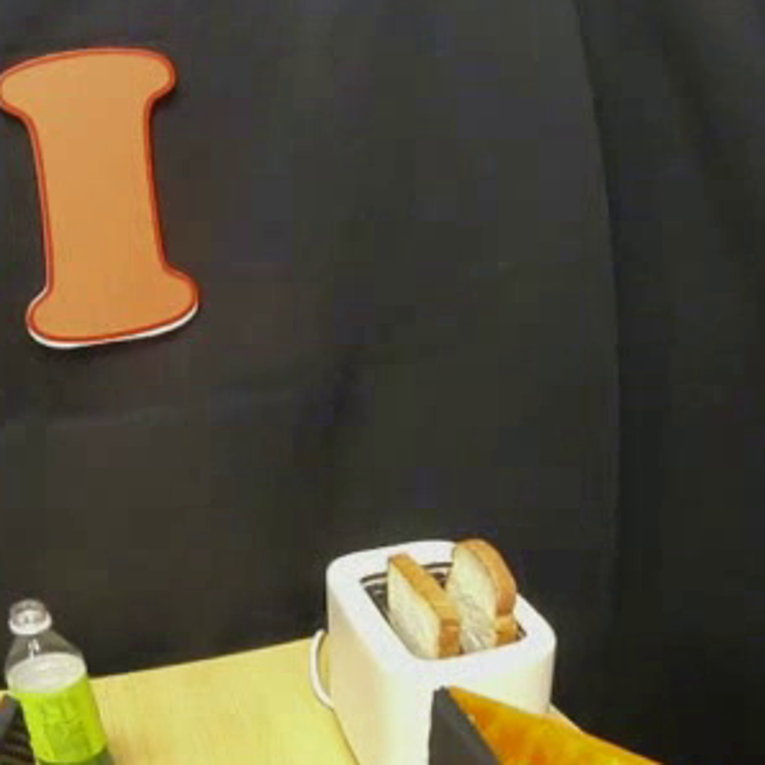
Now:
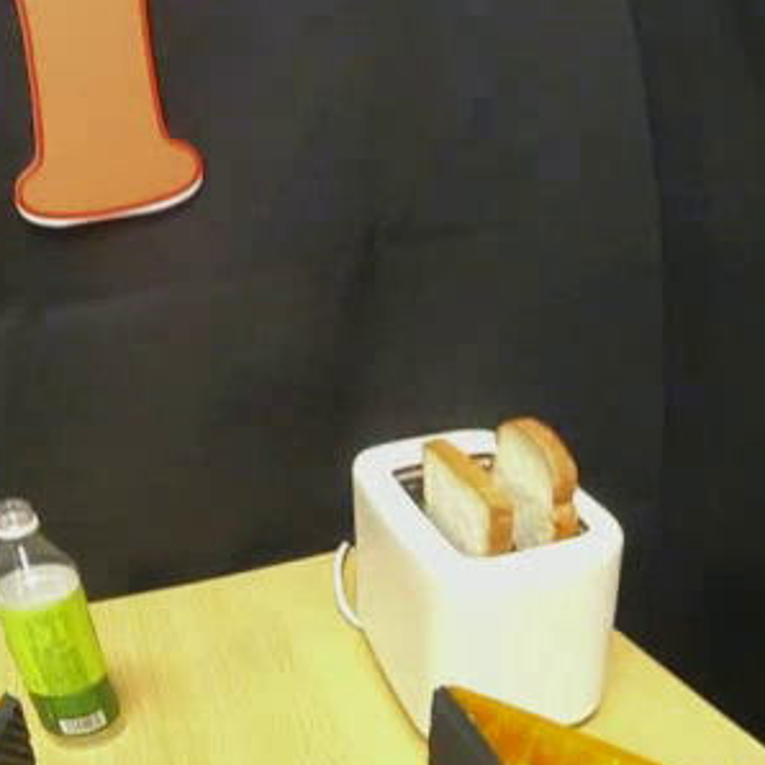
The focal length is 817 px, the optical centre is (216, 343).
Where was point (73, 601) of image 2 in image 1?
[79, 685]
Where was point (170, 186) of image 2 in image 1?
[168, 312]
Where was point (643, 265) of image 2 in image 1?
[604, 373]
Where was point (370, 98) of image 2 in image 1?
[353, 227]
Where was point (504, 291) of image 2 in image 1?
[472, 401]
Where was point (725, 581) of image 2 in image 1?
[677, 663]
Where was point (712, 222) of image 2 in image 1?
[669, 335]
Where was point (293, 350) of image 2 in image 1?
[277, 457]
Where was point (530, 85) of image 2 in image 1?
[502, 210]
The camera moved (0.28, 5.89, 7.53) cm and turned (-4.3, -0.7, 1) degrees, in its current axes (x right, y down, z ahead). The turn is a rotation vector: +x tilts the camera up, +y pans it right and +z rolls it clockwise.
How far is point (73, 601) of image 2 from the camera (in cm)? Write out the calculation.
Match in image 1: (79, 685)
Lens distortion: too large to triangulate
Depth ≈ 48.9 cm
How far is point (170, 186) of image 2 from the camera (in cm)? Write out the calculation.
Match in image 1: (168, 312)
Lens distortion: too large to triangulate
Depth ≈ 68.1 cm
